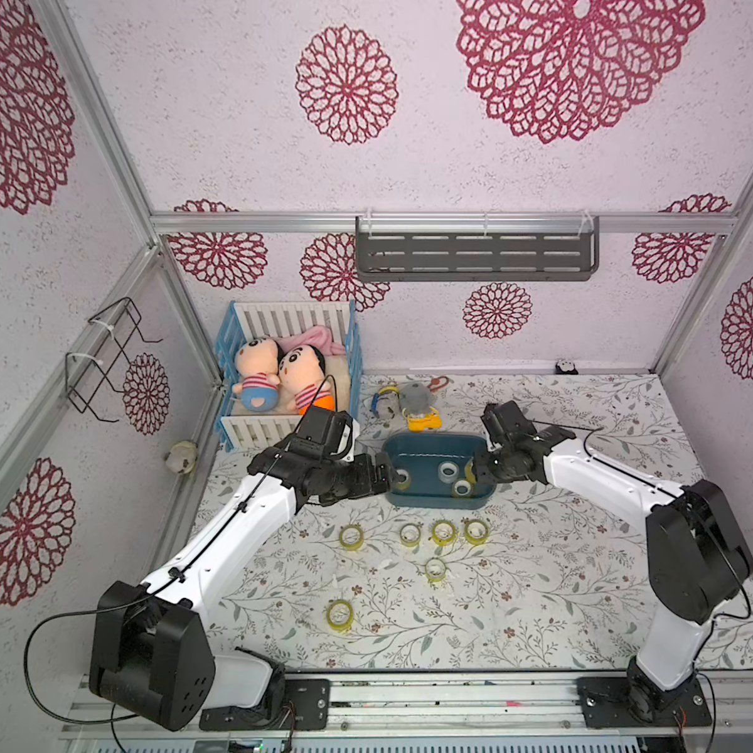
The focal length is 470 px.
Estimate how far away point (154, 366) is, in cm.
100.4
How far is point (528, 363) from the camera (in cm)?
127.9
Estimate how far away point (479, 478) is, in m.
0.838
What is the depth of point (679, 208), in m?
0.957
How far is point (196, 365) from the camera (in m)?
1.219
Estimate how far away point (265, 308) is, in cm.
110.8
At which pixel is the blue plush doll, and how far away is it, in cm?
(258, 360), 107.4 cm
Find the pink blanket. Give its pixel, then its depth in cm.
(321, 337), 112.6 cm
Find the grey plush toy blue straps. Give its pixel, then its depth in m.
(386, 402), 1.112 m
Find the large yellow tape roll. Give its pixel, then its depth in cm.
(351, 538), 94.5 cm
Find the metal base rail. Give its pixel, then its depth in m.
(366, 708), 0.770 m
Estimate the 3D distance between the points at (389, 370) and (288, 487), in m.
0.751
